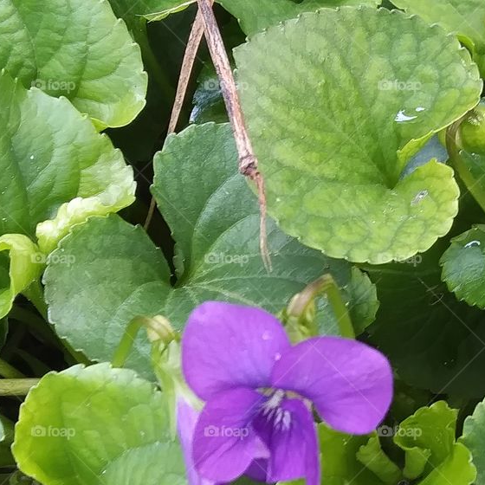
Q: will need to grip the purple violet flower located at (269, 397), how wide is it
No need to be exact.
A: About 22 millimeters
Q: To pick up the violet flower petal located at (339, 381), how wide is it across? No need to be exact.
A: About 9 millimeters
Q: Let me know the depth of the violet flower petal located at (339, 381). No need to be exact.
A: About 120 millimeters
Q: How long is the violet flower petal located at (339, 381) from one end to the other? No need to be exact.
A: About 12 millimeters
